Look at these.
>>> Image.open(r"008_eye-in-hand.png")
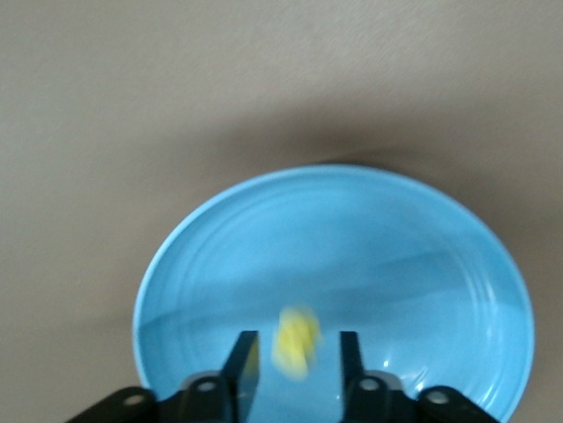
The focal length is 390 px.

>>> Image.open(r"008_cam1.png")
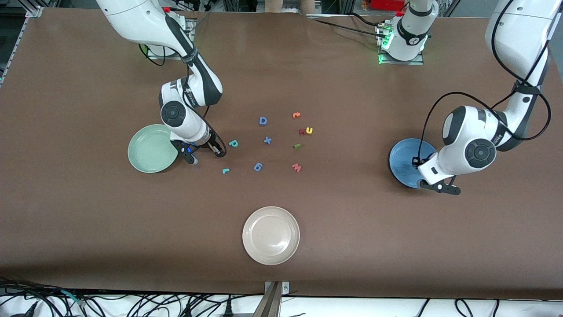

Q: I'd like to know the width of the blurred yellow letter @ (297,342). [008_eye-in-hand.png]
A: Around 2.2 centimeters across.
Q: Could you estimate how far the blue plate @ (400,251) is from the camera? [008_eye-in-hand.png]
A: That's 19.4 centimeters.
